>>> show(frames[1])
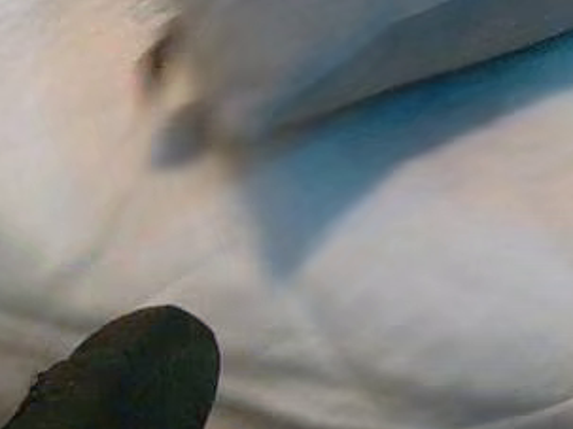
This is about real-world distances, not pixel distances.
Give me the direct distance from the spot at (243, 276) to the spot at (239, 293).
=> 0.8 cm
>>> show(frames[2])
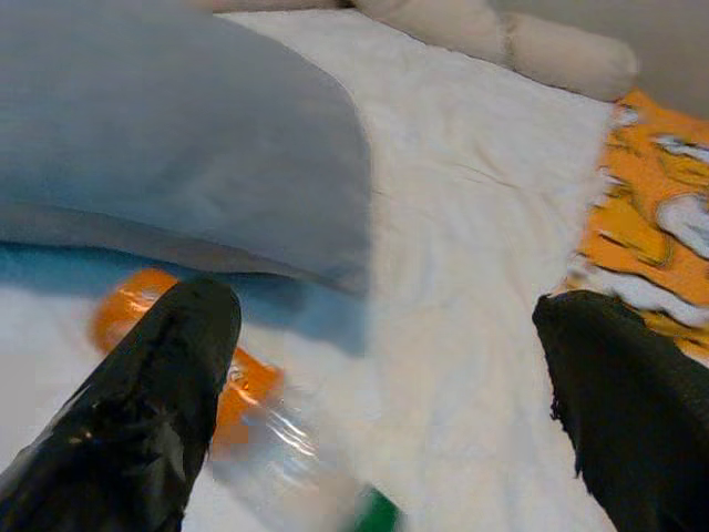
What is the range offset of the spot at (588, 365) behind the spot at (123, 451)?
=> 2.4 cm
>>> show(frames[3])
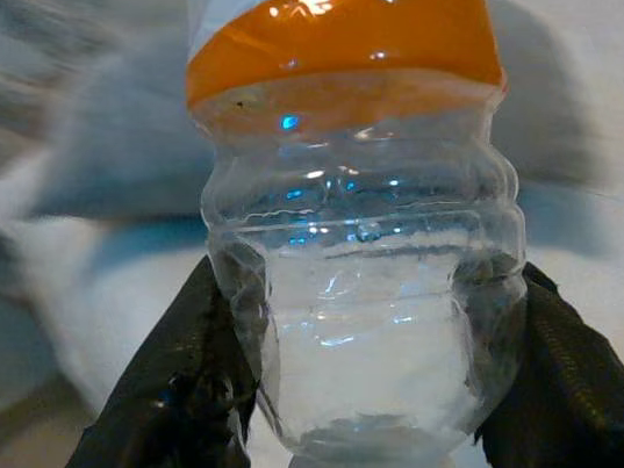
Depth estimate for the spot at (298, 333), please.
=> 7.0 cm
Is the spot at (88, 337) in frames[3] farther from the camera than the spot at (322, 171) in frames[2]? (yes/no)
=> yes
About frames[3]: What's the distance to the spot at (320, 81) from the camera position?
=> 6.3 cm
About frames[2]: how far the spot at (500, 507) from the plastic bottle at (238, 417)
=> 15.1 cm
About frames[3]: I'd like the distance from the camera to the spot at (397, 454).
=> 7.0 cm
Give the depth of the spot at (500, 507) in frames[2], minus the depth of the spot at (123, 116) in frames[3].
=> -8.5 cm
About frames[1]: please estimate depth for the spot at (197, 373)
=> 9.6 cm
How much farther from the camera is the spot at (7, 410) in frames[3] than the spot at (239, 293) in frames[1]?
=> 53.2 cm
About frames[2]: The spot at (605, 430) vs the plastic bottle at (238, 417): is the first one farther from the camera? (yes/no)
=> no
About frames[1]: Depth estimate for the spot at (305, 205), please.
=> 35.1 cm
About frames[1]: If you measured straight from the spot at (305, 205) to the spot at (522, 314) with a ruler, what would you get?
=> 10.9 cm
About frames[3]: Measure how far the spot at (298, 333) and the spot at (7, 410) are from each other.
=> 102.9 cm
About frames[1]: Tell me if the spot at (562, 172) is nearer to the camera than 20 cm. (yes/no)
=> no
